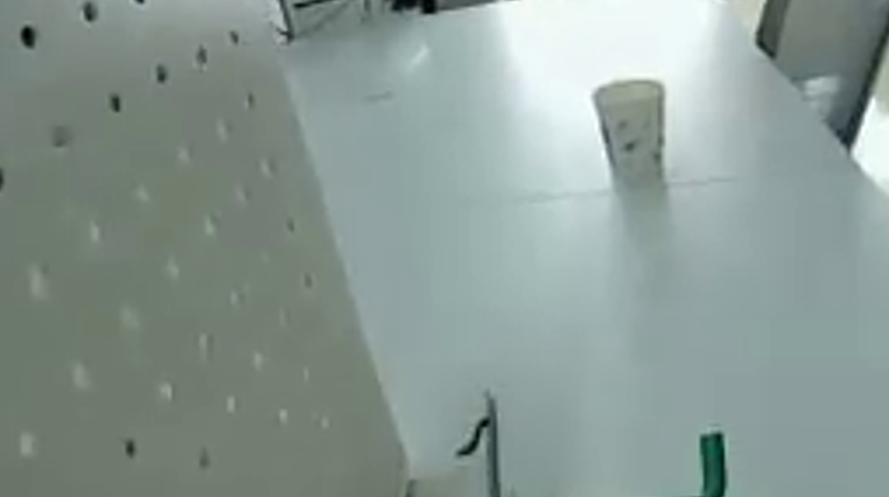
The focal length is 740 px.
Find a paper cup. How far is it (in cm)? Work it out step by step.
Pixel: (628, 106)
Endpoints: (630, 82), (630, 180)
Apparent size = 180 - 82 = 98 px
Physical size ≈ 9.3 cm
Depth = focal length × physical size / apparent size = 740 × 9.3 / 98 = 70.2 cm
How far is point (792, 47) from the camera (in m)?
0.925
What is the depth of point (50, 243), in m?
0.153
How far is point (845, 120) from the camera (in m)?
0.705
